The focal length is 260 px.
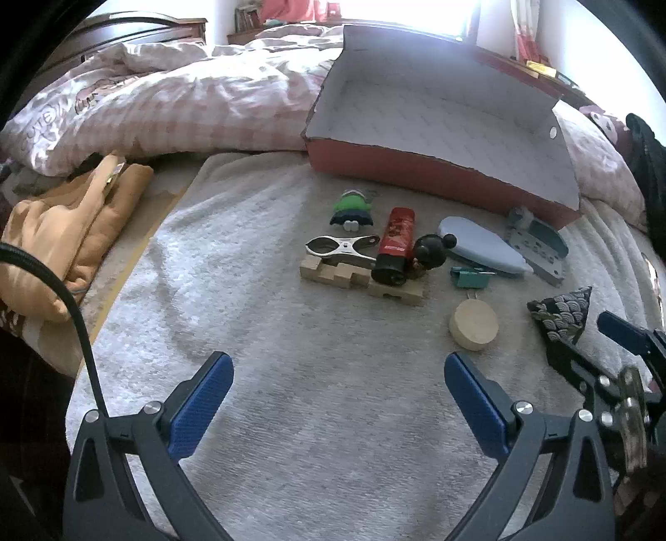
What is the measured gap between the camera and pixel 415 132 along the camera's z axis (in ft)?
0.769

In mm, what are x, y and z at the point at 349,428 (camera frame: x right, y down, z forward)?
(5, 73, 109)

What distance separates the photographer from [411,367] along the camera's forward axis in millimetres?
128

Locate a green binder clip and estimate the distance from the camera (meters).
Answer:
[469, 277], 0.154 meters

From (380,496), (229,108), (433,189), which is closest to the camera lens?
(380,496)

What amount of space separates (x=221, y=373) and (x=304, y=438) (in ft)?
0.167

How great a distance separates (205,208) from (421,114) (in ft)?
0.840

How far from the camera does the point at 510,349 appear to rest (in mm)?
131

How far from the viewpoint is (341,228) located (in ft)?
0.627

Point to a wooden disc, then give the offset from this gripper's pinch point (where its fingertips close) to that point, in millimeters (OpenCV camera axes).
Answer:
[473,326], offset (78, -8, 1)

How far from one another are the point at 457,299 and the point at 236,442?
155 mm

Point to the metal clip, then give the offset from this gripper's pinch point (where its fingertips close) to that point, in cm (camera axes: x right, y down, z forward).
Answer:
(341, 246), offset (0.2, -5.6, 3.5)

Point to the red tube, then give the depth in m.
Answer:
(395, 246), 0.156 m

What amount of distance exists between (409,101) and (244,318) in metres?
0.299

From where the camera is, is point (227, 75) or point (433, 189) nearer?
point (433, 189)

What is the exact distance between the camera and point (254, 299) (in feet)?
0.504

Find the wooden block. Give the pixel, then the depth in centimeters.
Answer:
(362, 281), 15.7 centimeters

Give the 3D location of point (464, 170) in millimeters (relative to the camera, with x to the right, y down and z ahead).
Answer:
(99, -86, 171)

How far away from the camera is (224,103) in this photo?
0.752ft

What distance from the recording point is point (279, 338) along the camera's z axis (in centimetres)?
13.9

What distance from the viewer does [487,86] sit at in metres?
0.202

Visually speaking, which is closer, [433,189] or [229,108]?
[433,189]
